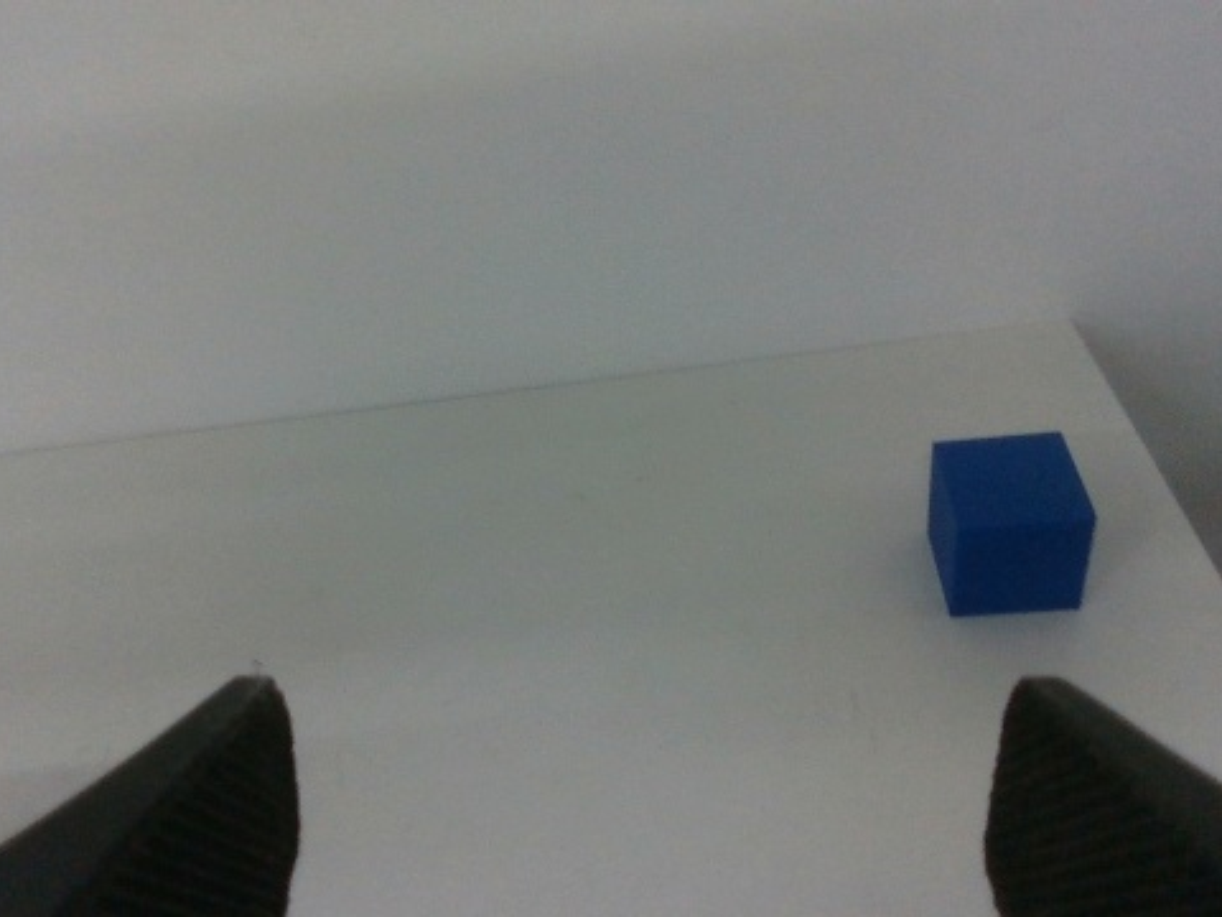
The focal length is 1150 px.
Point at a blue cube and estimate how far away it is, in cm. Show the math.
Location: (1011, 520)
Edges: (1007, 438), (1018, 613)
Apparent span = sqrt((1018 - 1007)**2 + (613 - 438)**2) = 175 px
Physical span ~ 7.1 cm
Distance from the camera = focal length * physical span / apparent span = 1150 * 7.1 / 175 = 46.7 cm
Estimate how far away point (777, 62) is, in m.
0.528
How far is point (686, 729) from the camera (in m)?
0.451
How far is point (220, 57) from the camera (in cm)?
52.5
